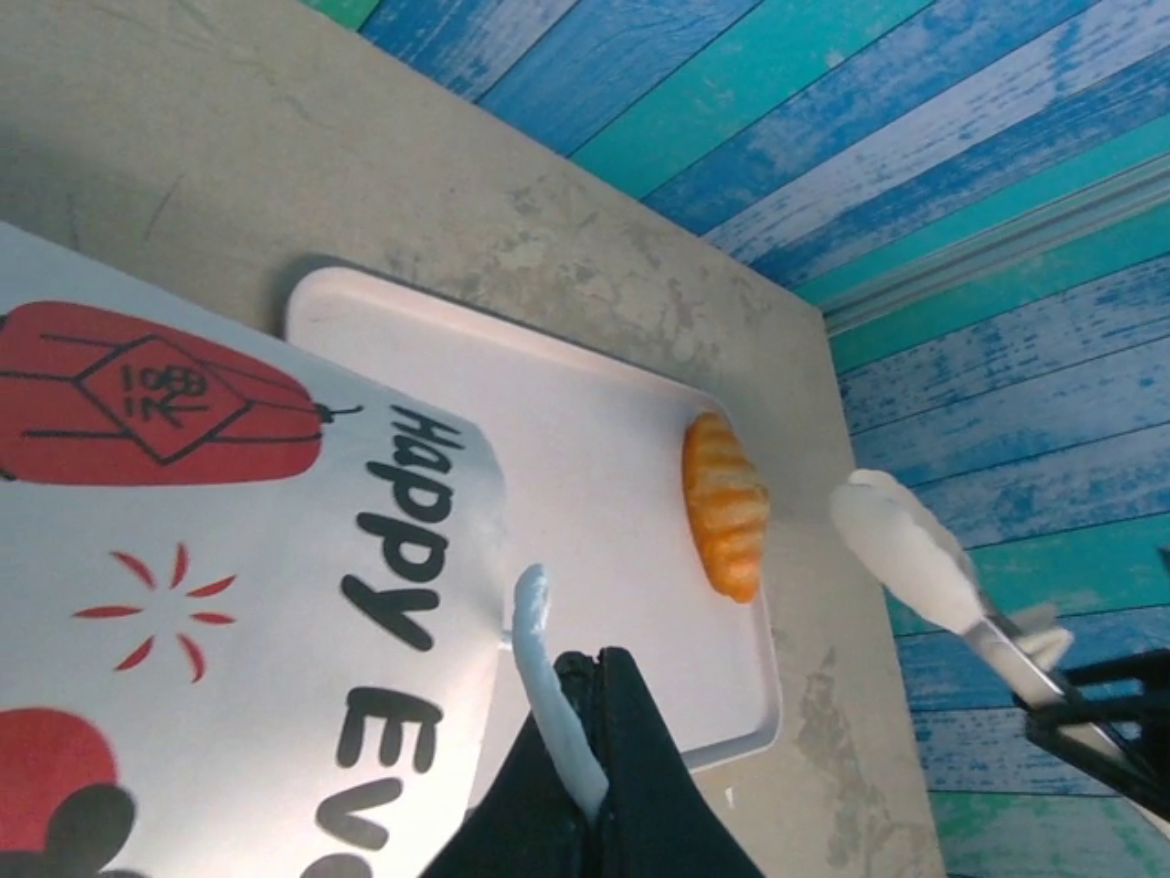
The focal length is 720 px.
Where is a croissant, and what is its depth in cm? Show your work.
Location: (724, 492)
Edge pixels: (712, 413), (744, 603)
Size in pixels = √((744 − 712)² + (603 − 413)²) = 193 px
True size ≈ 14.3 cm
Distance from the camera = focal length × true size ÷ size in pixels = 720 × 14.3 ÷ 193 = 53.3 cm
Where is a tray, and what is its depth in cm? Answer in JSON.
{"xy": [582, 428], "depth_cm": 47.1}
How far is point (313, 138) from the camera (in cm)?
37.8
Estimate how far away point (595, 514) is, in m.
0.456
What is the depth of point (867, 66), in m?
0.535
